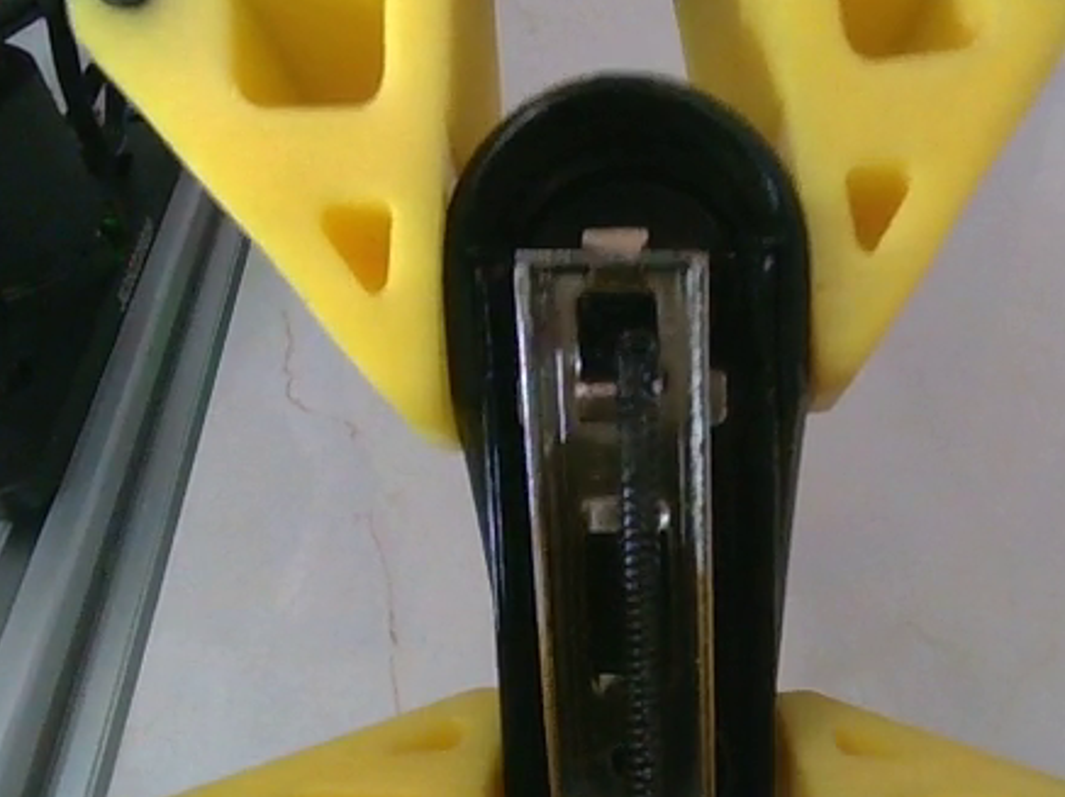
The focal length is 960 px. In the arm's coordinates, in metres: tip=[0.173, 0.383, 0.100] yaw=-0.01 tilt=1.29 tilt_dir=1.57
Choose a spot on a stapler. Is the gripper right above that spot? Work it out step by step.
Stapler: at (629, 517)
Spot straight below the gripper: (649, 737)
Offset right in the image: about -0.001 m
Offset up in the image: about -0.002 m
Image right, in the arm's axes = (cos(yaw), sin(yaw)) = (cos(-0.01), sin(-0.01)) = (1.000, -0.010)
Image up, in the arm's axes = (-sin(yaw), cos(yaw)) = (0.010, 1.000)
Move = offset right * image right + offset up * image up = -0.001 * (1.000, -0.010) + (-0.002) * (0.010, 1.000) = (-0.001, -0.002) m
New position = tip + move = (0.173, 0.383) + (-0.001, -0.002) = (0.172, 0.381) m
Length of the move = sqrt((-0.001)^2 + (-0.002)^2) = 0.002 m
Lined up (within 0.02 m)? 0.002 < 0.02, so yes
